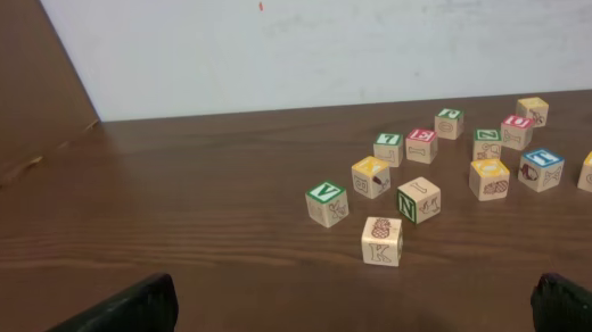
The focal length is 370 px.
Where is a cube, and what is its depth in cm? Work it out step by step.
Location: (327, 198)
Edges: (309, 215), (345, 191)
Size in pixels = sqrt((345 - 309)^2 + (215 - 191)^2) = 43 px
True size ≈ 4.5 cm
Distance from the camera = focal length * true size / size in pixels = 370 * 4.5 / 43 = 38.7 cm
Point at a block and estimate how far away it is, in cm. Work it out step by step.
Location: (418, 193)
Edges: (398, 210), (439, 190)
Size in pixels = sqrt((439 - 398)^2 + (210 - 190)^2) = 46 px
True size ≈ 4.5 cm
Distance from the camera = focal length * true size / size in pixels = 370 * 4.5 / 46 = 36.2 cm
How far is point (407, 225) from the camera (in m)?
0.36
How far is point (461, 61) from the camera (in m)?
0.57
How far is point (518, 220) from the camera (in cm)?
34.6
